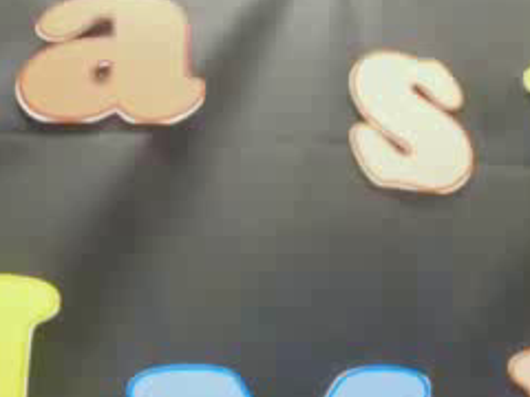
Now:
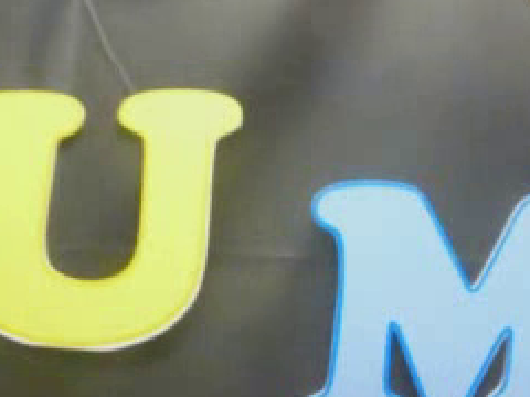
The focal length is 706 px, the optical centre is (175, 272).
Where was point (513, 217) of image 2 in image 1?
[330, 393]
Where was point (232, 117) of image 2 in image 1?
[51, 304]
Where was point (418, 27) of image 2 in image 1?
[241, 202]
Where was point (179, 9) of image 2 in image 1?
[8, 184]
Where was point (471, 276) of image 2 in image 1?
out of view
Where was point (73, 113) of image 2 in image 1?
out of view
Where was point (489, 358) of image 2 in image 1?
out of view
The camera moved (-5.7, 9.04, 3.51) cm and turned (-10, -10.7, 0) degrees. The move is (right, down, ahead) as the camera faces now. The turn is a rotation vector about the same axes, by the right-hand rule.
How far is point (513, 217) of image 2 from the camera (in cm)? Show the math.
In image 1: (330, 393)
Lens distortion: too large to triangulate
Depth ≈ 74.4 cm
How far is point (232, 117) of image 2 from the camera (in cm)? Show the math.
In image 1: (51, 304)
Lens distortion: too large to triangulate
Depth ≈ 78.8 cm
